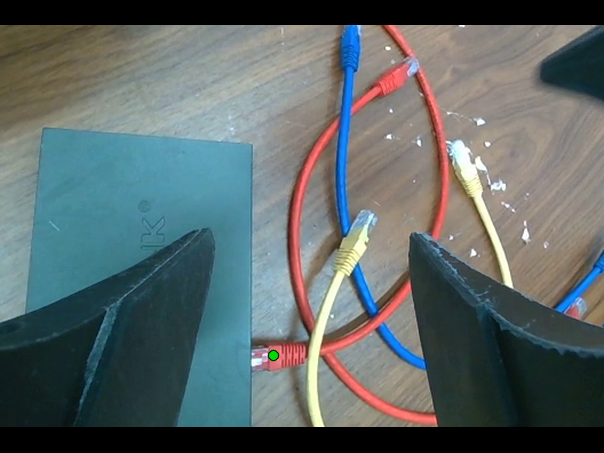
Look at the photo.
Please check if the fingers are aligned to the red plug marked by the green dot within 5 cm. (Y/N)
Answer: N.
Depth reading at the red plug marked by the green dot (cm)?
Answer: About 24 cm.
